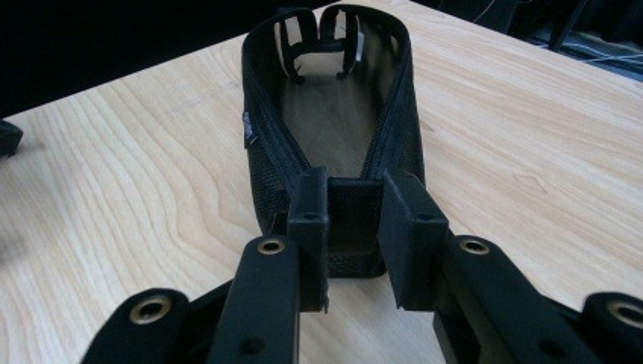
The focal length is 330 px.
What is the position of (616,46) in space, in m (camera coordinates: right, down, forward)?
(1.397, -0.640, 1.551)

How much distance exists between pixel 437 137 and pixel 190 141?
0.596 feet

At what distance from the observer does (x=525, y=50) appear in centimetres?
33.5

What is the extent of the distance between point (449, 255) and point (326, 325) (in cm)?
10.0

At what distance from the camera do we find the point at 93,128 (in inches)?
9.94

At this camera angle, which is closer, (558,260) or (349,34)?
(558,260)

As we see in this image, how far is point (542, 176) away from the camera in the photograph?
0.22 metres

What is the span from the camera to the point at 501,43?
13.59 inches

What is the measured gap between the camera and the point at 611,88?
0.945 ft

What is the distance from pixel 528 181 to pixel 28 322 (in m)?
0.29

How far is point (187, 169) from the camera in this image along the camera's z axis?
22.2 centimetres

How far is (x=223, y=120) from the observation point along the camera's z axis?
0.26 meters

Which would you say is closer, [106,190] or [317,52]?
[106,190]

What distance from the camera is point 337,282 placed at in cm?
16.8

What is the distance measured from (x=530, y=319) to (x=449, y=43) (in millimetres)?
353

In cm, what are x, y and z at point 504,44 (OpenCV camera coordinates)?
(19.2, -14.4, 34.3)

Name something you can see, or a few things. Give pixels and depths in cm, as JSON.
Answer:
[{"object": "desk", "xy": [514, 137], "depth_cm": 24.3}]

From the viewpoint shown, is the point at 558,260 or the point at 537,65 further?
the point at 537,65
